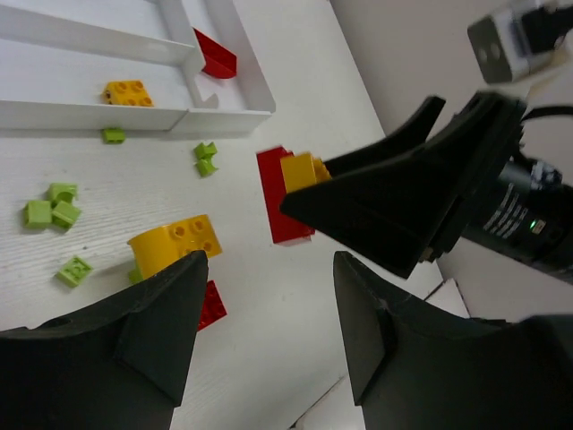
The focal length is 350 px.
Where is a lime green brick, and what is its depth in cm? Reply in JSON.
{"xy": [64, 214], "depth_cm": 24.6}
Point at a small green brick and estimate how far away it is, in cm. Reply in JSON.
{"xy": [76, 269], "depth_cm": 24.4}
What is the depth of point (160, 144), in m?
0.341
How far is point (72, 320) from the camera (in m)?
0.076
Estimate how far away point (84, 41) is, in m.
0.302
